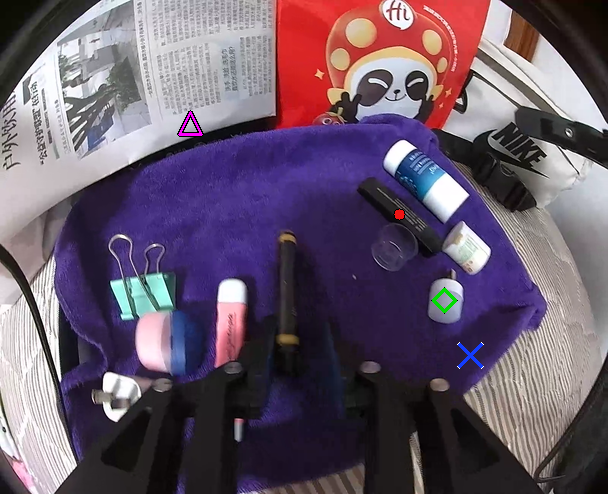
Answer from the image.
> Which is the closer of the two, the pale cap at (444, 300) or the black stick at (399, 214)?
pale cap
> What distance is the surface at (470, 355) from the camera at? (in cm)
11.5
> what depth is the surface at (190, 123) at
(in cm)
12.7
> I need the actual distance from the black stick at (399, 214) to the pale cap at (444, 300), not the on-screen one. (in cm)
7.0
